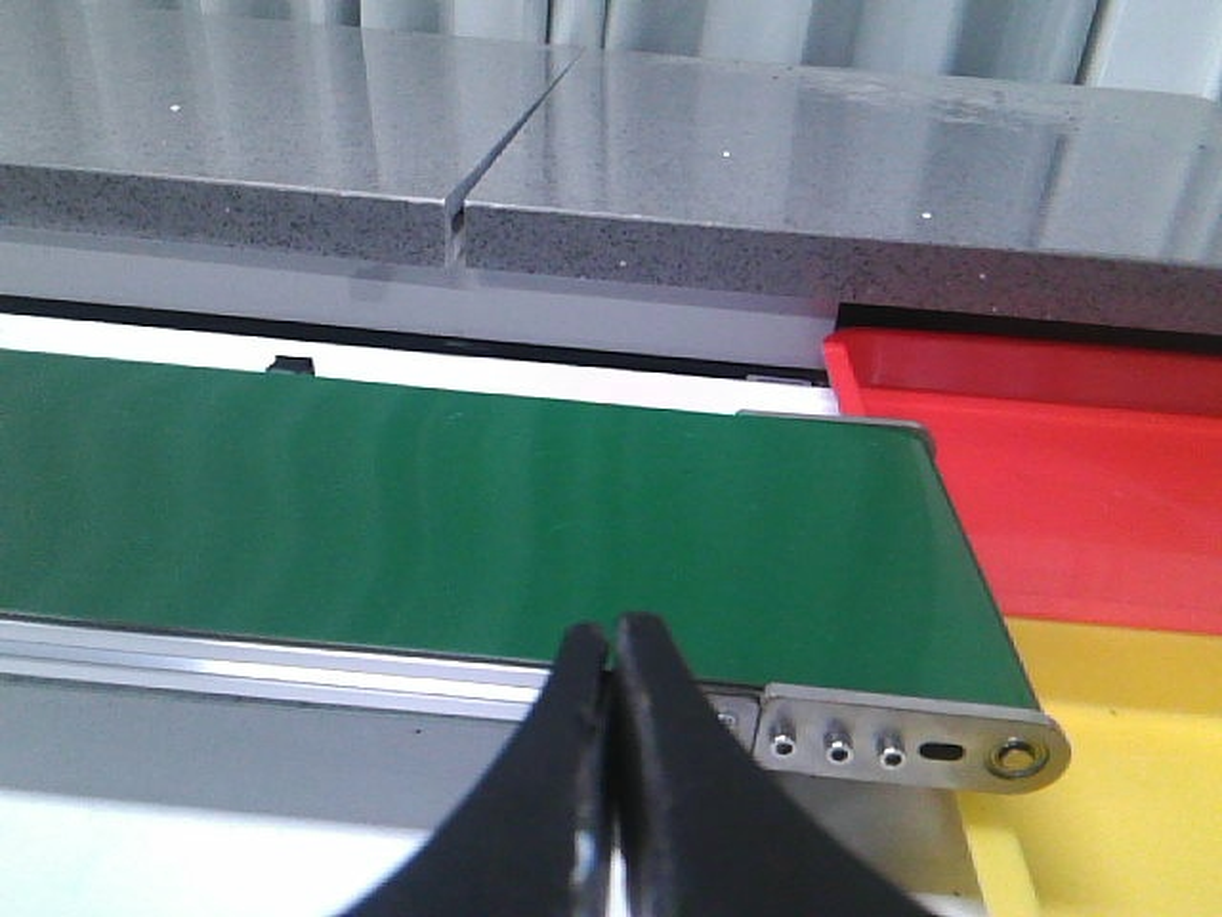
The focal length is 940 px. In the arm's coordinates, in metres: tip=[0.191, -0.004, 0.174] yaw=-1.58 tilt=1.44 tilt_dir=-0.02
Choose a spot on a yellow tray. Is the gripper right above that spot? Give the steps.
Yellow tray: at (1121, 839)
Spot straight below the gripper: below the image
Gap right in the image ~ 0.163 m
Gap up in the image ~ 0.115 m
Image right, in the arm's axes = (cos(yaw), sin(yaw)) = (cos(-1.58), sin(-1.58)) = (-0.009, -1.000)
Image up, in the arm's axes = (-sin(yaw), cos(yaw)) = (1.000, -0.009)
Move = gap right * image right + gap up * image up = 0.163 * (-0.009, -1.000) + 0.115 * (1.000, -0.009) = (0.114, -0.164) m
Goal = tip + move = (0.191, -0.004) + (0.114, -0.164) = (0.305, -0.168) m
Distance to move = sqrt(0.114**2 + (-0.164)**2) = 0.200 m
Lined up (within 0.02 m)? 0.200 >= 0.02, so no
